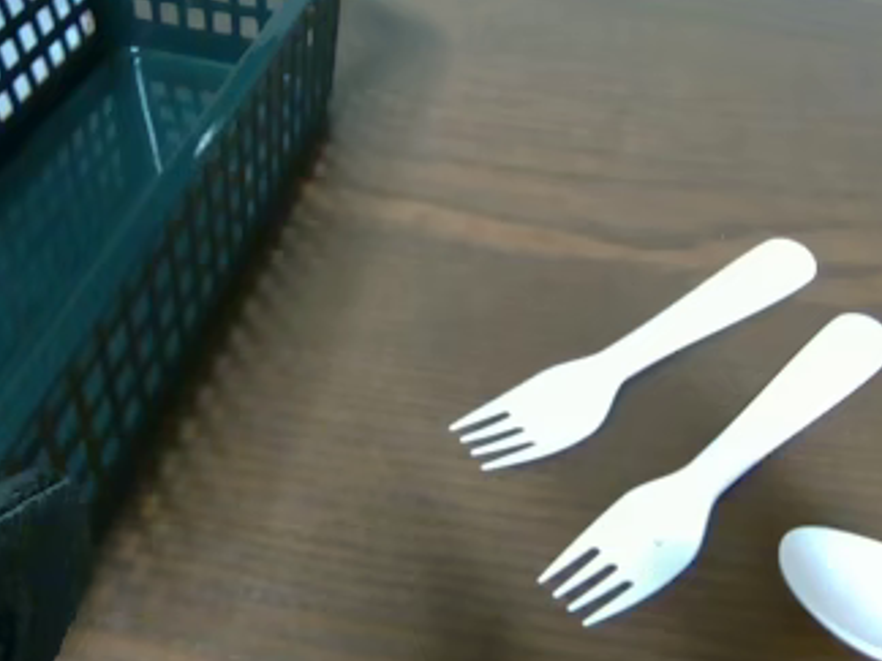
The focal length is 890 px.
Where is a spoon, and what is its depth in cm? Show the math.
Position in the image: (842, 569)
Edges: (839, 530), (857, 651)
Size in the image = √((857 − 839)² + (651 − 530)²) = 122 px
Real size ≈ 3.3 cm
Distance = focal length × real size / size in the image = 890 × 3.3 / 122 = 24.1 cm
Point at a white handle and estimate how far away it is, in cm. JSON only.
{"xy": [769, 273], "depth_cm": 32.8}
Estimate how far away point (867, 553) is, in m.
0.251
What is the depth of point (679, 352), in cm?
29.8
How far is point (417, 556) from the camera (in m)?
0.239
